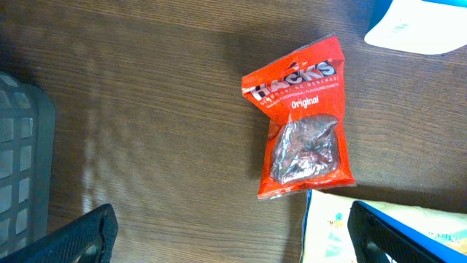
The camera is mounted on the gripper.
Sideways and up-down adjustment to point the claw at the red bag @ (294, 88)? Answer in a sentence. Shift it 0.057 m to the right and 0.011 m up.
if the hand moves 0.1 m straight ahead, does it still fall short of the red bag yep
